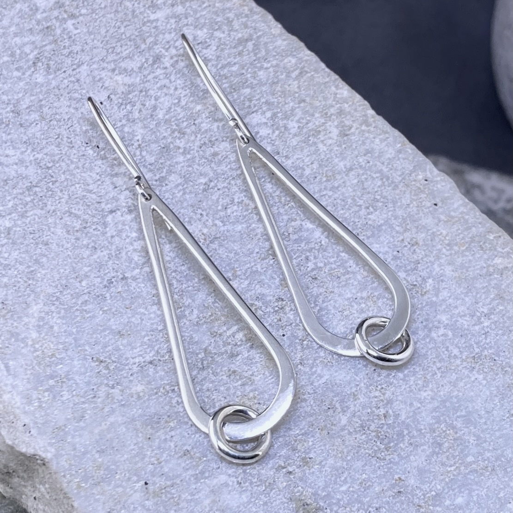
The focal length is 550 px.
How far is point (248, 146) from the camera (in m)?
0.091
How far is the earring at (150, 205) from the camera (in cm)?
9.1
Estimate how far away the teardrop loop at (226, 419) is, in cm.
9.1
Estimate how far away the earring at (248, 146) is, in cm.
9.5
